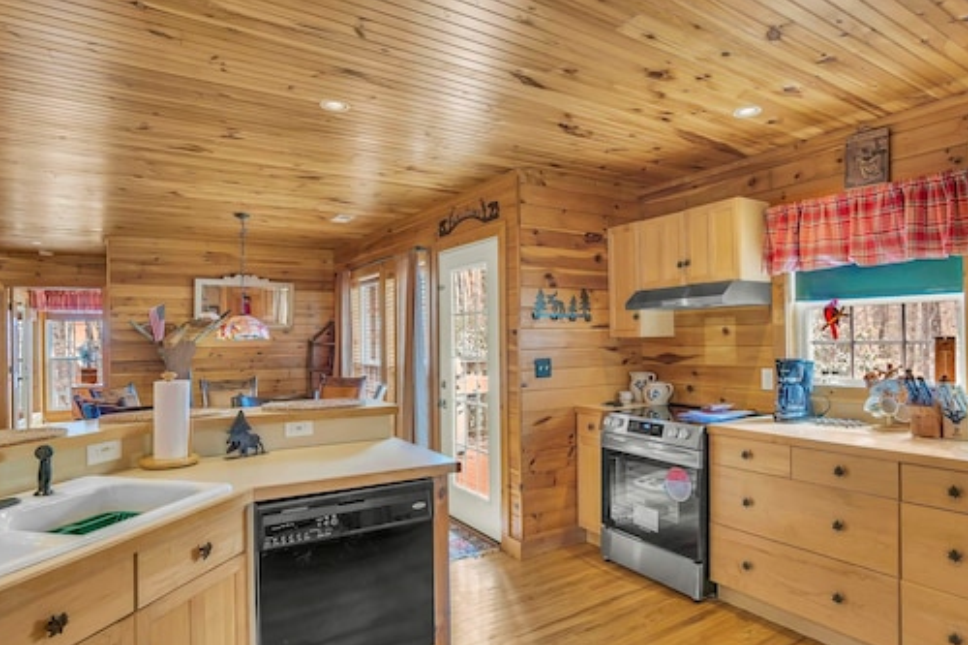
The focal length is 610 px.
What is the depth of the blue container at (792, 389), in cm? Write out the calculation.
Endpoints: (794, 358), (794, 420)
Physical size ≈ 33.2 cm
Size in pixels = 420 - 358 = 62 px
Depth = focal length * physical size / size in pixels = 610 * 33.2 / 62 = 326.6 cm
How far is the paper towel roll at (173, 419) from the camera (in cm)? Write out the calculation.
Endpoints: (172, 379), (171, 460)
Physical size ≈ 30.2 cm
Size in pixels = sqrt((172 - 171)^2 + (460 - 379)^2) = 81 px
Depth = focal length * physical size / size in pixels = 610 * 30.2 / 81 = 227.4 cm
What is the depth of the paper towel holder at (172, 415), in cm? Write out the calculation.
Endpoints: (169, 372), (169, 469)
Physical size ≈ 35.4 cm
Size in pixels = 469 - 372 = 97 px
Depth = focal length * physical size / size in pixels = 610 * 35.4 / 97 = 222.6 cm
